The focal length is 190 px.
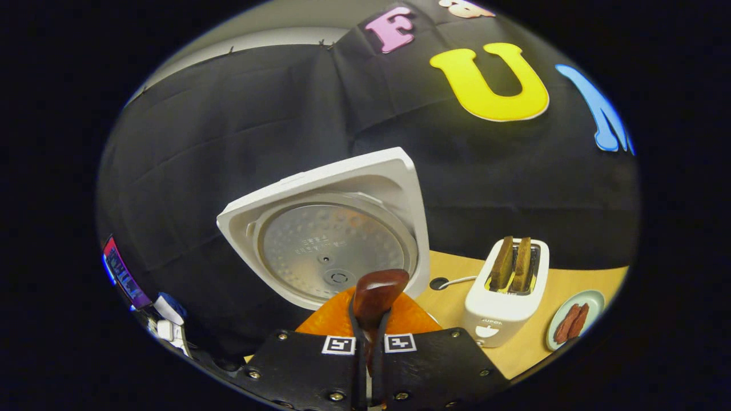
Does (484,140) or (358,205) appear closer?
(358,205)

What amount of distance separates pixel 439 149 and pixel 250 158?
2.202ft

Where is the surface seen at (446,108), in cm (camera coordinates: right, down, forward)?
(22.6, -32.4, 40.8)

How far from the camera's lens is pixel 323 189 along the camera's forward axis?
0.14 m

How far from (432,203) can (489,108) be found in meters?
0.36

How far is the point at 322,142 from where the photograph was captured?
0.62 metres

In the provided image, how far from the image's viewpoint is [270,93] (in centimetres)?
57.8

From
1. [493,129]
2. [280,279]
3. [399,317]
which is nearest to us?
[399,317]

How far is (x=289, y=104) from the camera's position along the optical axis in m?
0.63

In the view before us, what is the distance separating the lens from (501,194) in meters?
0.41

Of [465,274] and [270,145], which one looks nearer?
[465,274]

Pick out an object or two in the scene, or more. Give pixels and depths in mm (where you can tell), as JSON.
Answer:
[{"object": "lid", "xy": [330, 240], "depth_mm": 164}, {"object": "wooden table", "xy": [450, 291], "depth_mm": 388}, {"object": "white toaster", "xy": [505, 297], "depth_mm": 164}, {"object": "pale plate", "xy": [590, 298]}, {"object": "spoon", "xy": [377, 291], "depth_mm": 83}]

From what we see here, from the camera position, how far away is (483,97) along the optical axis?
313 millimetres

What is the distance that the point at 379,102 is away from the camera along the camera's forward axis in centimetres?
49.1

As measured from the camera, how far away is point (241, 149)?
0.55m

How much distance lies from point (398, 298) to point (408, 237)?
64 millimetres

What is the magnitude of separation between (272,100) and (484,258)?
1094mm

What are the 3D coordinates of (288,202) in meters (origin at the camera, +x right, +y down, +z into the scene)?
(-0.066, -0.007, 0.145)
